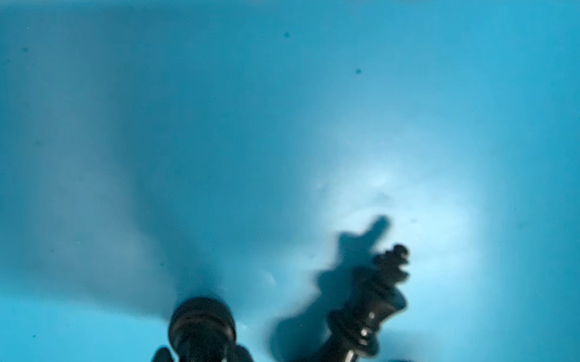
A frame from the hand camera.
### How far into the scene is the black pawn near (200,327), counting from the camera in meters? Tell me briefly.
The camera sees the black pawn near (200,327) at a depth of 0.099 m.

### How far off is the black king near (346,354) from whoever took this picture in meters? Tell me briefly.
Measured from the camera, the black king near (346,354) is 0.101 m away.

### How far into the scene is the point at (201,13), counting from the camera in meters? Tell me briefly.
The point at (201,13) is at a depth of 0.075 m.

